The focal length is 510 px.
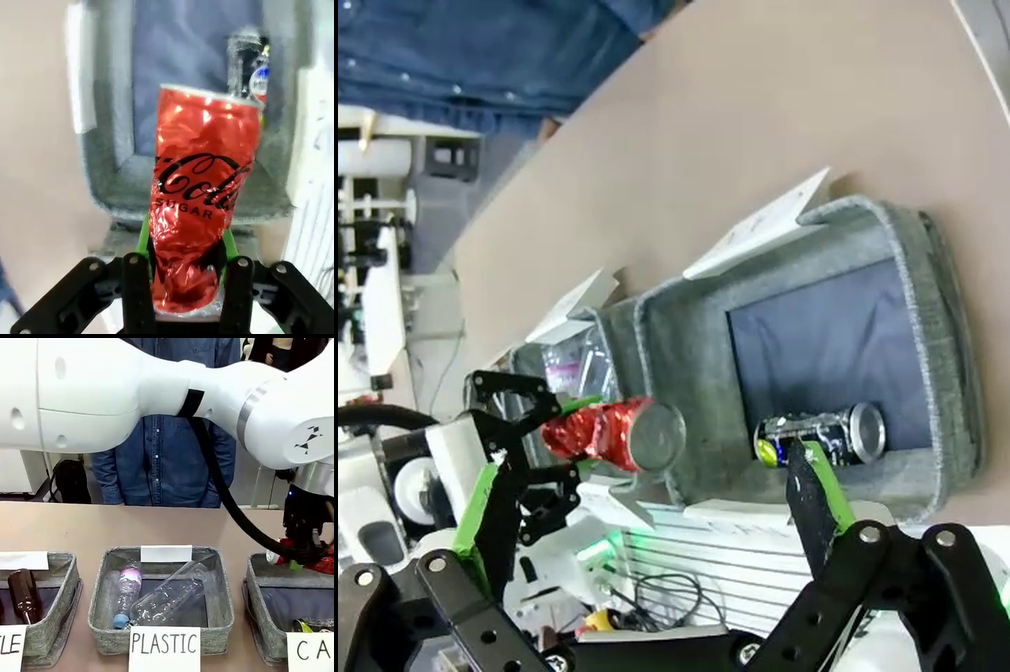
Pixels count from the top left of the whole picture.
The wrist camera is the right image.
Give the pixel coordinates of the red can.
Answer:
(603, 433)

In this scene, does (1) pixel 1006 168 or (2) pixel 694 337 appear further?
(2) pixel 694 337

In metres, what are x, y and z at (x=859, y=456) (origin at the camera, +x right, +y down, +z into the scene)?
(0.152, 0.097, 0.390)

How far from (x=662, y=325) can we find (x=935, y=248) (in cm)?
28.4

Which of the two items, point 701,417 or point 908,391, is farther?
point 701,417

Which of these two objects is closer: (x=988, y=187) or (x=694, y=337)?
(x=988, y=187)

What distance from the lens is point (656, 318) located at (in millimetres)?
523

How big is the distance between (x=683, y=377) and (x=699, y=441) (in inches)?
2.79

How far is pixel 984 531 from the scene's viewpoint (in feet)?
1.068

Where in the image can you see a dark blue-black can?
(822, 436)

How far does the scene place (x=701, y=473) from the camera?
514 mm

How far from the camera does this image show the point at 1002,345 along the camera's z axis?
0.318m

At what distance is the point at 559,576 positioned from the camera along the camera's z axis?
88.1 cm

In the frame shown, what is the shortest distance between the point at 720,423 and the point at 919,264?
295 millimetres

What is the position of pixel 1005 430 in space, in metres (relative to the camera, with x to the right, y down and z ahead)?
(0.245, 0.066, 0.317)

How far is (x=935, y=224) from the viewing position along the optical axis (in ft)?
1.130

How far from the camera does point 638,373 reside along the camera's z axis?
57.3 centimetres

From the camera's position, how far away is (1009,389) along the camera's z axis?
31.4 cm

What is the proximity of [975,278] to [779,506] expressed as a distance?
0.239 m
